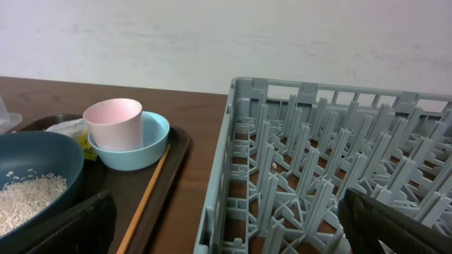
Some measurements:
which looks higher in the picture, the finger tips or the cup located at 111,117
the cup located at 111,117

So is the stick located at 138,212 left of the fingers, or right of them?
left

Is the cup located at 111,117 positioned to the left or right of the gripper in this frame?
left

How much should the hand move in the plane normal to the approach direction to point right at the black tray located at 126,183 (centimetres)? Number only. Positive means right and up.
-13.9, -13.6

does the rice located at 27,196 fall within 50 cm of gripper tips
yes

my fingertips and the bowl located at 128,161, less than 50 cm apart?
yes

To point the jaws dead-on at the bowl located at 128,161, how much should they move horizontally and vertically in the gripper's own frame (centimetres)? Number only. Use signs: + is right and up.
-13.7, -10.9

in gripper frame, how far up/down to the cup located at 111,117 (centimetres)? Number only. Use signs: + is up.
-6.1

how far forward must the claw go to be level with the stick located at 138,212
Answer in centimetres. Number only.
13.6

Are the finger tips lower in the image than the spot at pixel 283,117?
yes

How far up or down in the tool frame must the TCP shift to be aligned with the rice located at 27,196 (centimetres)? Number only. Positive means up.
-12.6

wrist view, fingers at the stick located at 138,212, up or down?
down

